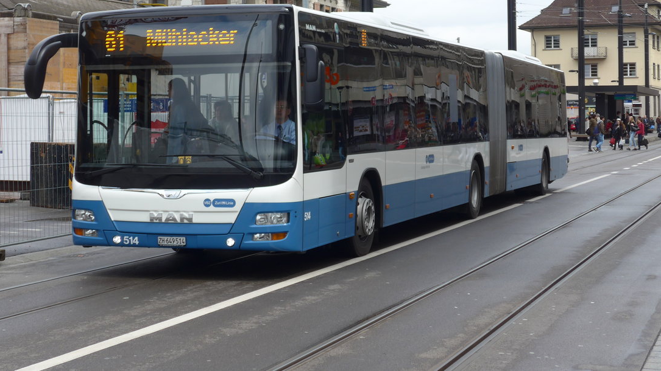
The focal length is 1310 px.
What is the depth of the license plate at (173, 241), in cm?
1306.9
